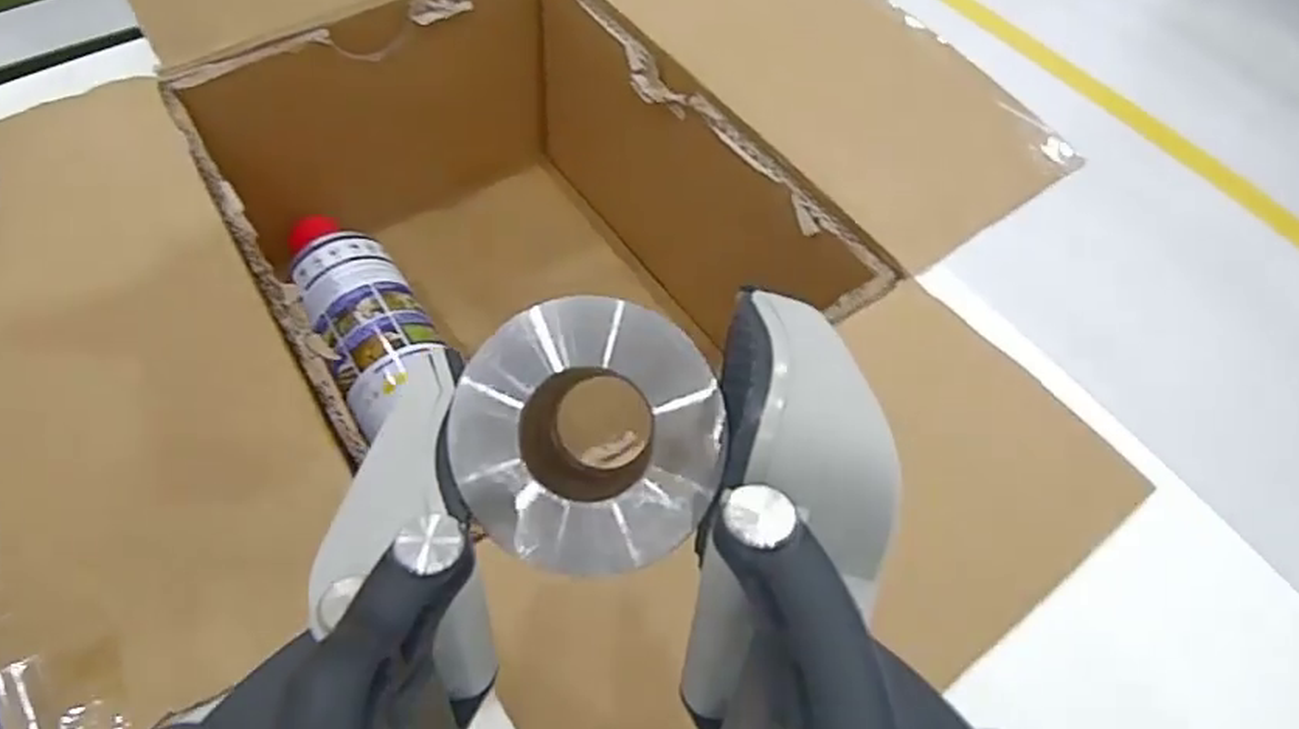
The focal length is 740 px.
Prompt: I'm about to grab the silvery tape roll. How wide is it? Roughly is fine.
Response: 4 cm

Prompt: Depth-wise, the silvery tape roll or the box at x=668, y=109: which comes first?
Response: the silvery tape roll

Prompt: For this image, determine the depth of the spray can at x=371, y=324. Roughly is fine.
Response: 40 cm

